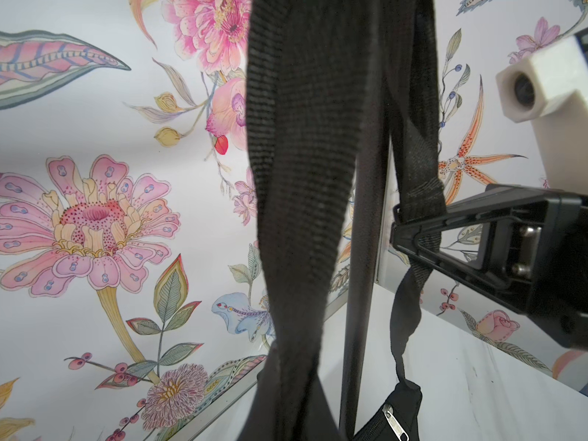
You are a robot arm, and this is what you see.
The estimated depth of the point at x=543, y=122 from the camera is 140 millimetres.
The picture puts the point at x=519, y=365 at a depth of 403 millimetres.
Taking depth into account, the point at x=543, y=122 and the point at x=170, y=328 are 400 millimetres apart.
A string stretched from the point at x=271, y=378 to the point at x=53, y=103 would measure 262 millimetres.
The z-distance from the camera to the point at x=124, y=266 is 267 millimetres.
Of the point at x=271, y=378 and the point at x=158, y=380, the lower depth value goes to the point at x=271, y=378.
